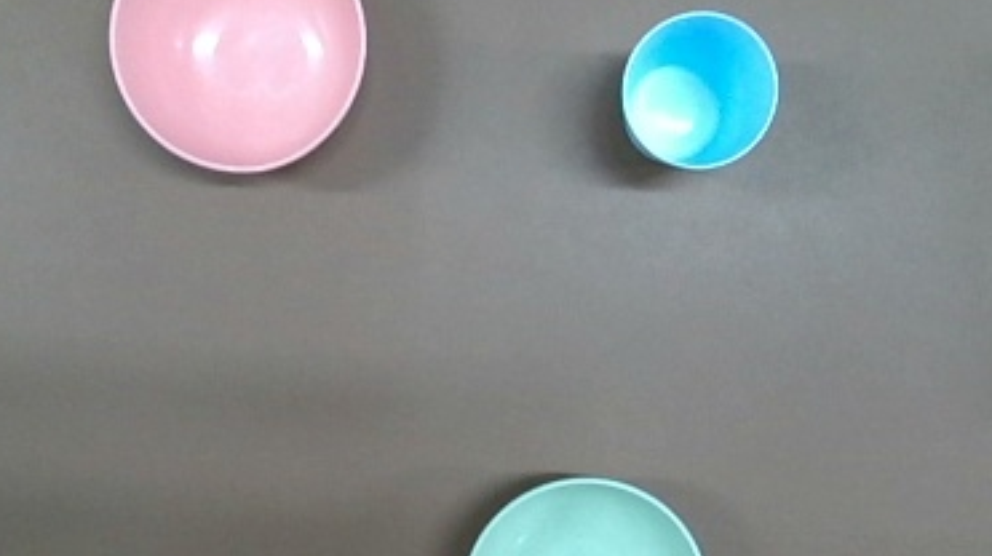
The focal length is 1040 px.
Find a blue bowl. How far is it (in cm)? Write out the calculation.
Position in the image: (701, 84)
Endpoints: (700, 12), (700, 169)
Span in the image = 169 − 12 = 157 px
Real span ≈ 8.3 cm
Distance = focal length × real span ÷ span in the image = 1040 × 8.3 ÷ 157 = 55.0 cm
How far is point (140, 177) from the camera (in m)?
0.598
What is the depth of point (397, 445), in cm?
61.6
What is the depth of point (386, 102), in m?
0.590
